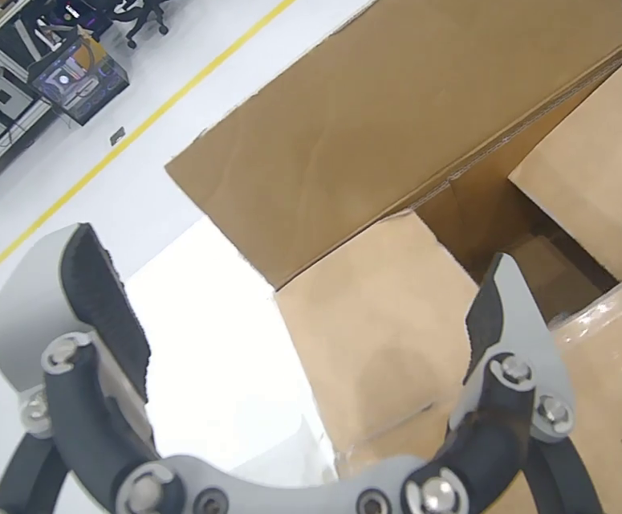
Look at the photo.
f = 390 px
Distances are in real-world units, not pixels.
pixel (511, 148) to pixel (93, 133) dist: 2.77 m
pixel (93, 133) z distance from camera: 2.42 m
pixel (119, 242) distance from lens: 1.76 m
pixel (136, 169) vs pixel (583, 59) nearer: Pixel (583, 59)
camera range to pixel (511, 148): 0.27 m
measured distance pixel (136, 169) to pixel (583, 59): 2.08 m
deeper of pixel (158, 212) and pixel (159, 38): Pixel (159, 38)
